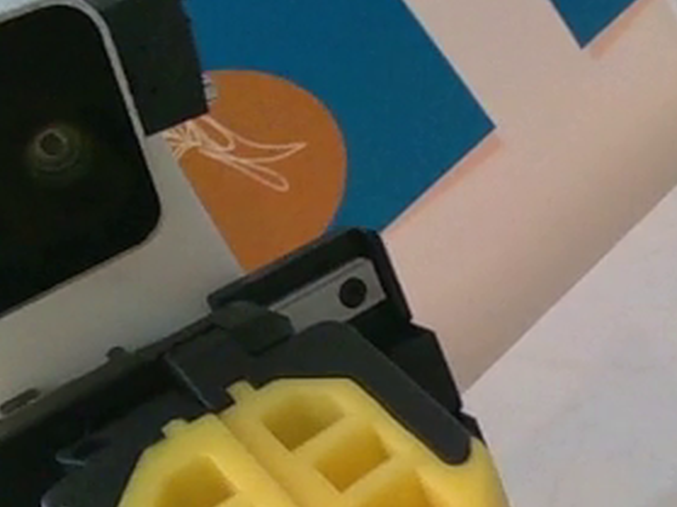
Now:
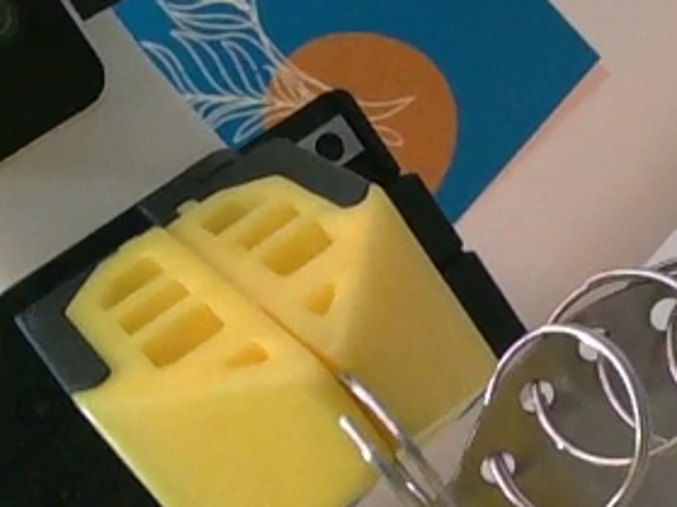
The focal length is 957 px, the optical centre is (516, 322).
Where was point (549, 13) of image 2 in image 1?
[450, 77]
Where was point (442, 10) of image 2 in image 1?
[343, 61]
